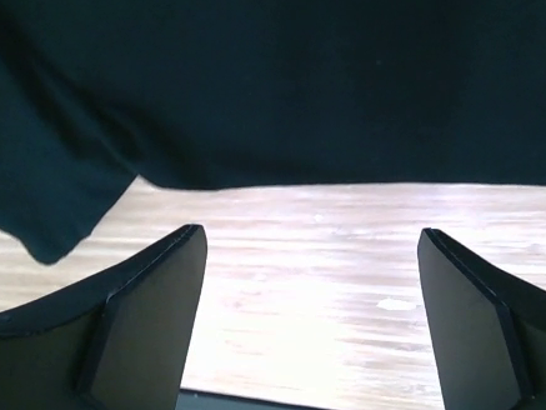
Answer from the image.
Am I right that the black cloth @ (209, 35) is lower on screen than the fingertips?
no
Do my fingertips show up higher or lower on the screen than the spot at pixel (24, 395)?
higher
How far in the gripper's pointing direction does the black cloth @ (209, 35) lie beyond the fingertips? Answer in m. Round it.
0.09
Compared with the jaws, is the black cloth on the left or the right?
left
